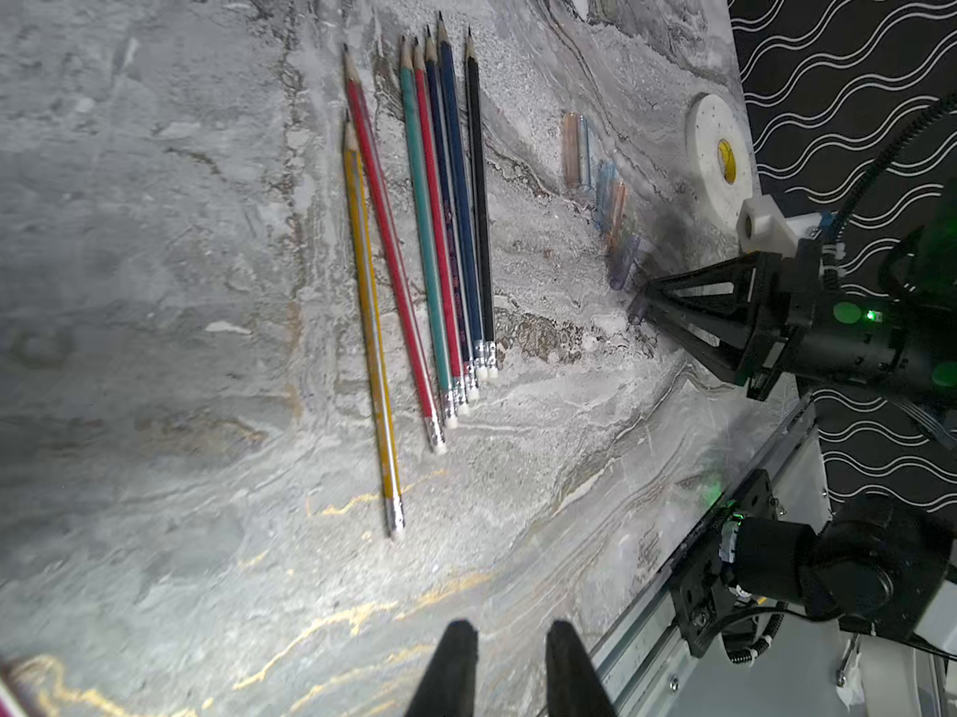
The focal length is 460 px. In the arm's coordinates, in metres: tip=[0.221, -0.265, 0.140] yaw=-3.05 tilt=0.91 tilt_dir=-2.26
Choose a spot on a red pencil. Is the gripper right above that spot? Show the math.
Red pencil: pixel (375, 179)
Where the gripper would land: (304, 552)
Error right in the image ≈ 0.022 m
Error up in the image ≈ 0.158 m
Image right, in the arm's axes = (cos(yaw), sin(yaw)) = (cos(-3.05), sin(-3.05)) = (-0.996, -0.091)
Image up, in the arm's axes = (-sin(yaw), cos(yaw)) = (0.091, -0.996)
Move = error right × image right + error up × image up = 0.022 × (-0.996, -0.091) + 0.158 × (0.091, -0.996) = (-0.008, -0.159) m
New position = tip + move = (0.221, -0.265) + (-0.008, -0.159) = (0.213, -0.424) m
Distance to move = √((-0.008)² + (-0.159)²) = 0.159 m
Lined up (within 0.02 m)? 0.159 ≥ 0.02, so no
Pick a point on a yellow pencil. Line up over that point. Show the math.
Yellow pencil: pixel (353, 141)
Where the gripper would land: (304, 552)
Error right in the image ≈ 0.010 m
Error up in the image ≈ 0.171 m
Image right, in the arm's axes = (cos(yaw), sin(yaw)) = (cos(-3.05), sin(-3.05)) = (-0.996, -0.091)
Image up, in the arm's axes = (-sin(yaw), cos(yaw)) = (0.091, -0.996)
Move = error right × image right + error up × image up = 0.010 × (-0.996, -0.091) + 0.171 × (0.091, -0.996) = (0.006, -0.171) m
New position = tip + move = (0.221, -0.265) + (0.006, -0.171) = (0.227, -0.436) m
Distance to move = √(0.006² + (-0.171)²) = 0.171 m
Lined up already (within 0.02 m)? 0.171 ≥ 0.02, so no
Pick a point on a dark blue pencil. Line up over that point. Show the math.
Dark blue pencil: pixel (444, 44)
Where the gripper would land: (304, 552)
Error right in the image ≈ 0.056 m
Error up in the image ≈ 0.243 m
Image right, in the arm's axes = (cos(yaw), sin(yaw)) = (cos(-3.05), sin(-3.05)) = (-0.996, -0.091)
Image up, in the arm's axes = (-sin(yaw), cos(yaw)) = (0.091, -0.996)
Move = error right × image right + error up × image up = 0.056 × (-0.996, -0.091) + 0.243 × (0.091, -0.996) = (-0.034, -0.247) m
New position = tip + move = (0.221, -0.265) + (-0.034, -0.247) = (0.187, -0.512) m
Distance to move = √((-0.034)² + (-0.247)²) = 0.249 m
Lined up already (within 0.02 m)? 0.249 ≥ 0.02, so no
